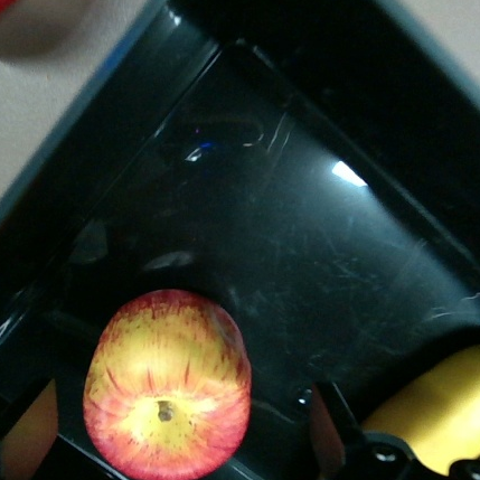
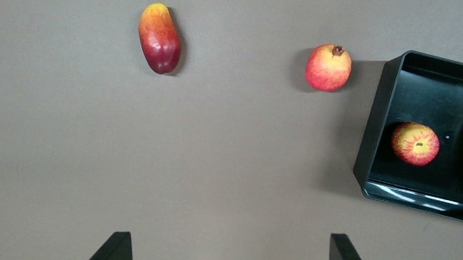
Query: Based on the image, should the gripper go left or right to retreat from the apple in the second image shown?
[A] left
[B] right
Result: A
